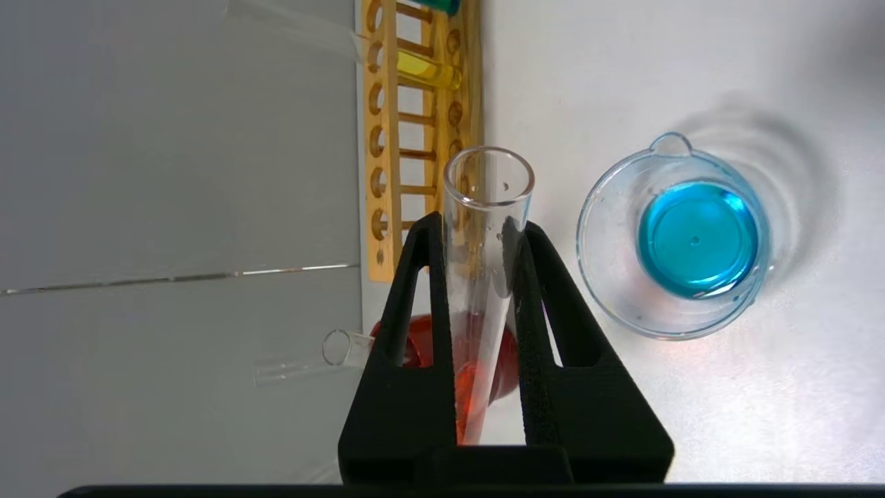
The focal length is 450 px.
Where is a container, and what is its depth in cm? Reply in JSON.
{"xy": [674, 238], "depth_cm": 23.7}
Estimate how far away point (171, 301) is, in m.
0.421
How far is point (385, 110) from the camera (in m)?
0.304
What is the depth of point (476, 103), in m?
0.349
